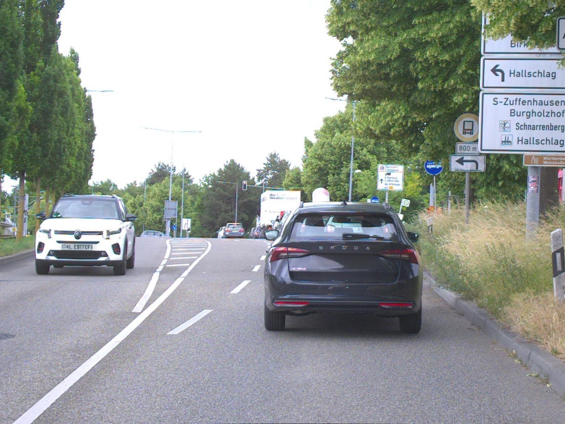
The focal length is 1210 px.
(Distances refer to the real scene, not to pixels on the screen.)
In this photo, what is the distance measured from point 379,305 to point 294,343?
102cm

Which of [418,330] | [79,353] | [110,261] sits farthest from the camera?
[110,261]

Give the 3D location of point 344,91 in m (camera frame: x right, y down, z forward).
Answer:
(1.48, -2.84, 28.66)

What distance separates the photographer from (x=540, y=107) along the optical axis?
2131cm

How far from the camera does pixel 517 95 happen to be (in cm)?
2140

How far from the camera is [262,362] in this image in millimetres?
11334

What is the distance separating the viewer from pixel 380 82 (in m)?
24.9

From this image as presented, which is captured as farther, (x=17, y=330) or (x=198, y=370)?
(x=17, y=330)

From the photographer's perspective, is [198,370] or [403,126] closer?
[198,370]

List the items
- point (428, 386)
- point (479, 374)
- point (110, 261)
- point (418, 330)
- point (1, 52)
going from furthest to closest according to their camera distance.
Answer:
point (1, 52) → point (110, 261) → point (418, 330) → point (479, 374) → point (428, 386)

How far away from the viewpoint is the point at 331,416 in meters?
8.52

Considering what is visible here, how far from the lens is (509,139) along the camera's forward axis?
21.4 m

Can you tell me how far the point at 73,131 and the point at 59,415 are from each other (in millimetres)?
39820

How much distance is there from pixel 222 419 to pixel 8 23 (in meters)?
24.4

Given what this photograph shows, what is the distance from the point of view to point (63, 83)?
41.3 meters

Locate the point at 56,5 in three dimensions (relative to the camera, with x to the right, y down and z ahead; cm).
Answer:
(-795, -724, 4273)

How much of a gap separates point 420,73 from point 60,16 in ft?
67.0

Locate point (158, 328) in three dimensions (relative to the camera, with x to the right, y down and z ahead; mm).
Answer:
(-1423, 1324, 13905)

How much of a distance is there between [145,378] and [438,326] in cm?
548

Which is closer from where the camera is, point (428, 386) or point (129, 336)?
point (428, 386)

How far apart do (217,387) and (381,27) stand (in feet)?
55.3

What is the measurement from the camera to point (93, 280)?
21.7m

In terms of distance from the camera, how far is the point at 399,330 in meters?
14.1
